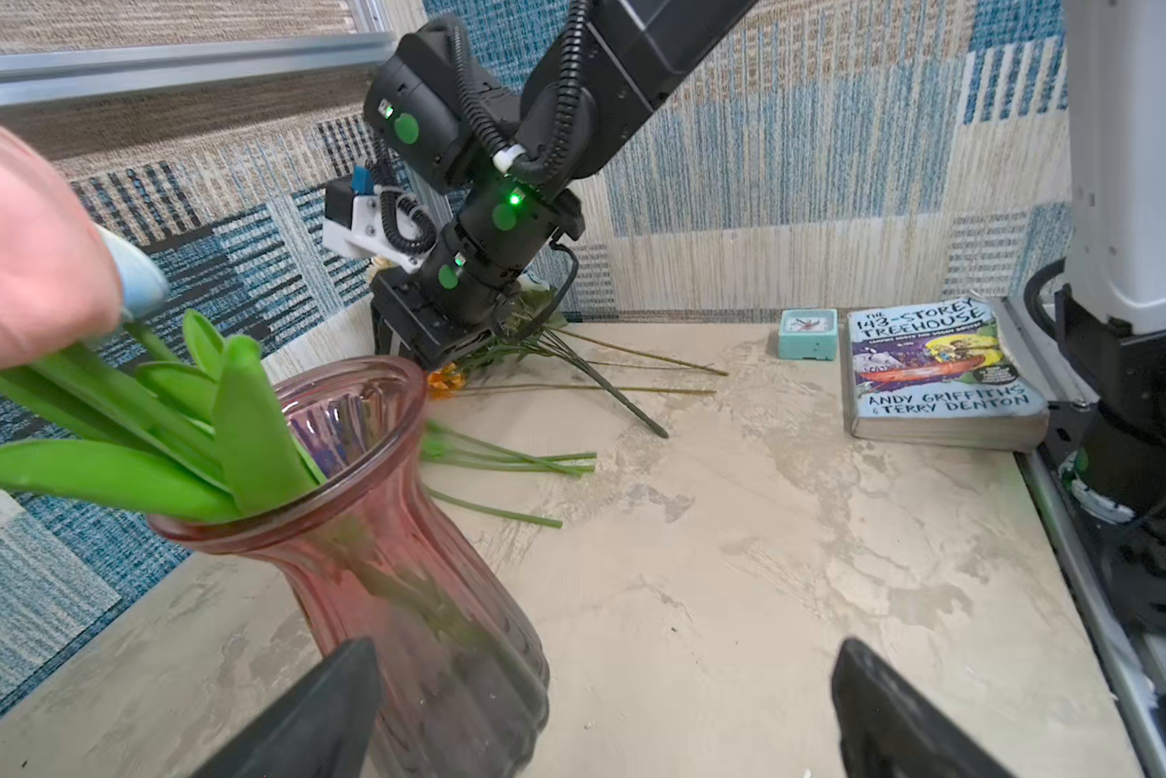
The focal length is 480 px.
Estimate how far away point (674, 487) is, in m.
0.426
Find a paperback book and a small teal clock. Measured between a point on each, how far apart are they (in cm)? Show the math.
Paperback book: at (936, 371), depth ≈ 44.3 cm
Small teal clock: at (807, 333), depth ≈ 53.7 cm
Gap across the image ≈ 9.0 cm
Depth gap = 53.7 - 44.3 = 9.4 cm
Total distance = sqrt(gap across the image^2 + depth gap^2) = sqrt(9.0^2 + 9.4^2) = 13.0 cm
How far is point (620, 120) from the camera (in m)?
0.258
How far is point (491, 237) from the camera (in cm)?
30.9
